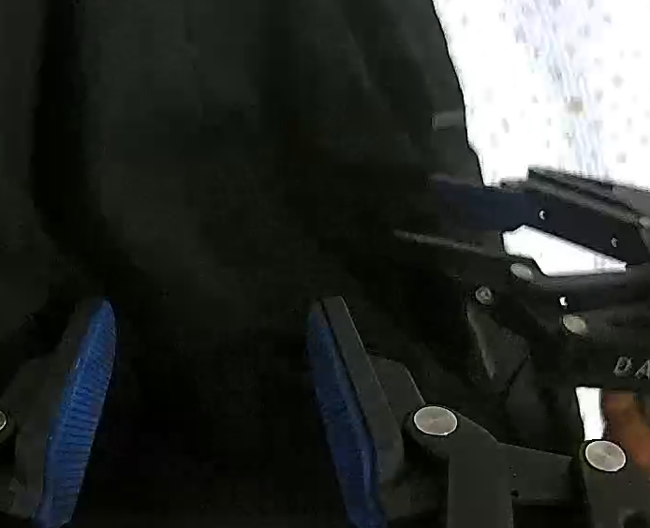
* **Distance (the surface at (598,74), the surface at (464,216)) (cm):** 59.3
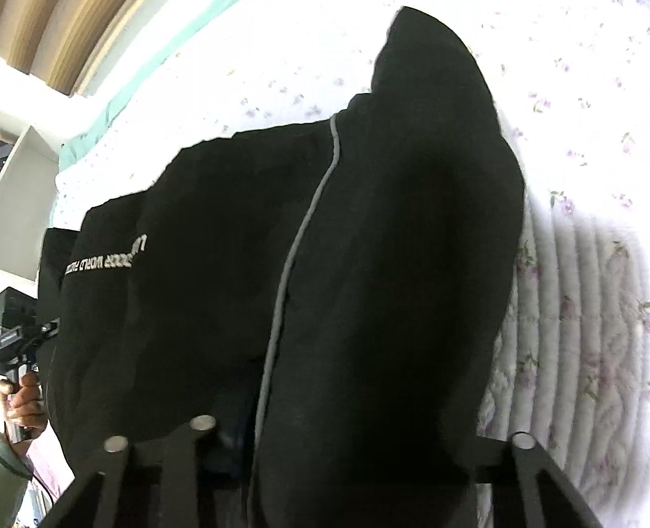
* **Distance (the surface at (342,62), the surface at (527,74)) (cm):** 17.1
